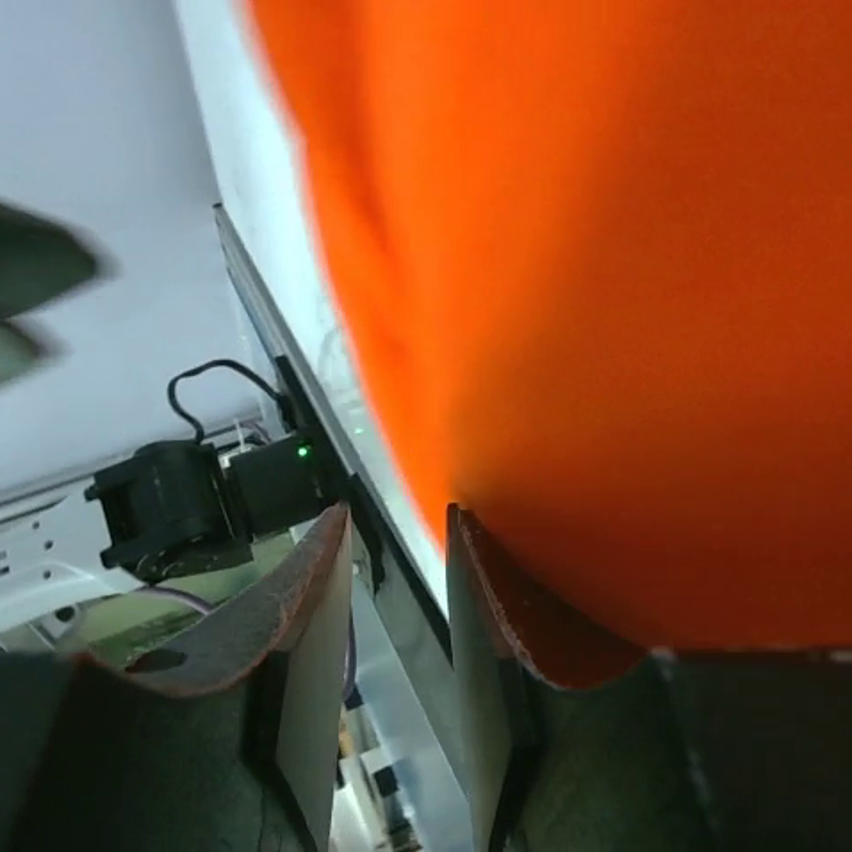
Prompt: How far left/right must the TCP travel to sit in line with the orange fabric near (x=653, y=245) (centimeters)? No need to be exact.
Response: 3cm right

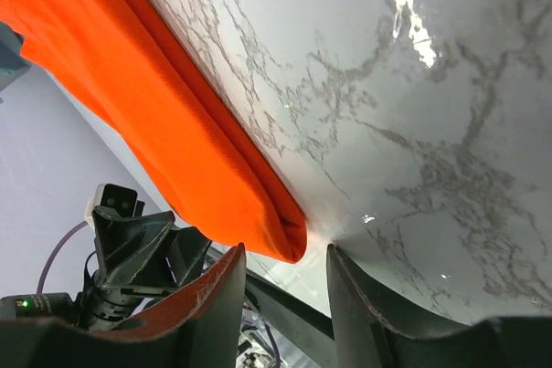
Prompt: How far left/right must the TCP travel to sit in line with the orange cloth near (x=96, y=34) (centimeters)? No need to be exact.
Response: 8cm left

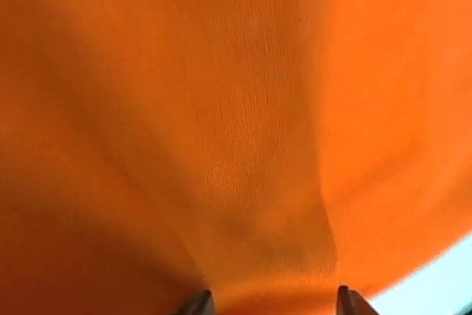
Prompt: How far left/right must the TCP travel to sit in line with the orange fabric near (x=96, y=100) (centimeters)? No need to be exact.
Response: 3cm left

